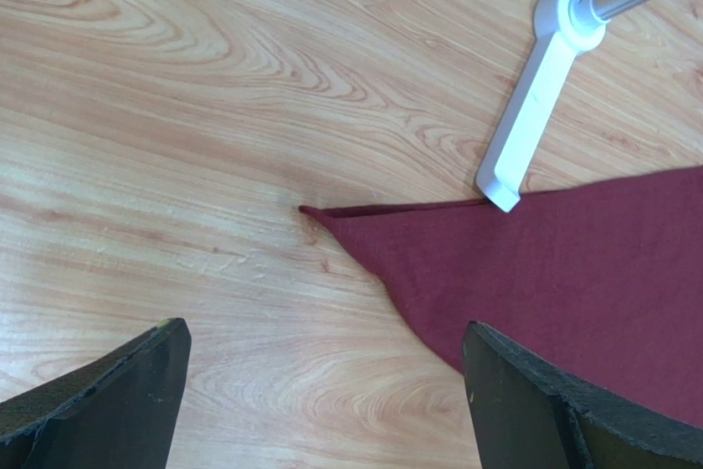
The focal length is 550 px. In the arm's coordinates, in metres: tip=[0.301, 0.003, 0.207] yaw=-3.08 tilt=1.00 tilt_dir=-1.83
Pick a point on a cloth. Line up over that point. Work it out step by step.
Cloth: pixel (582, 271)
Going straight down, the gripper lands at: (180, 310)
Gap right in the image ~ 0.353 m
Gap up in the image ~ 0.031 m
Image right, in the arm's axes = (cos(yaw), sin(yaw)) = (cos(-3.08), sin(-3.08)) = (-0.998, -0.062)
Image up, in the arm's axes = (-sin(yaw), cos(yaw)) = (0.062, -0.998)
Move = gap right * image right + gap up * image up = 0.353 * (-0.998, -0.062) + 0.031 * (0.062, -0.998) = (-0.350, -0.053) m
New position = tip + move = (0.301, 0.003) + (-0.350, -0.053) = (-0.049, -0.050) m
Distance to move = sqrt((-0.350)**2 + (-0.053)**2) = 0.354 m
Lined up before the move (within 0.02 m)? 0.354 >= 0.02, so no
